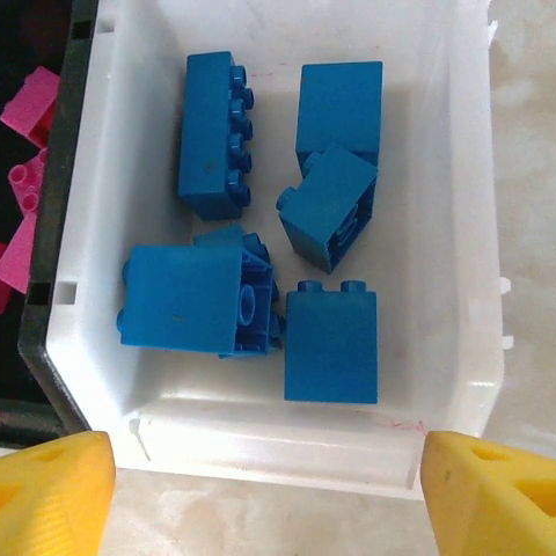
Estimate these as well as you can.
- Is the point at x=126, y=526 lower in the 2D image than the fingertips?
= yes
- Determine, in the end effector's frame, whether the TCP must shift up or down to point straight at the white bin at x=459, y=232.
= up
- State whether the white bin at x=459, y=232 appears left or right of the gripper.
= right
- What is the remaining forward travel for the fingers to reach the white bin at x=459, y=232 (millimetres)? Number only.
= 41
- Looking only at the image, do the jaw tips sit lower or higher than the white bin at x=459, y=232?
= lower
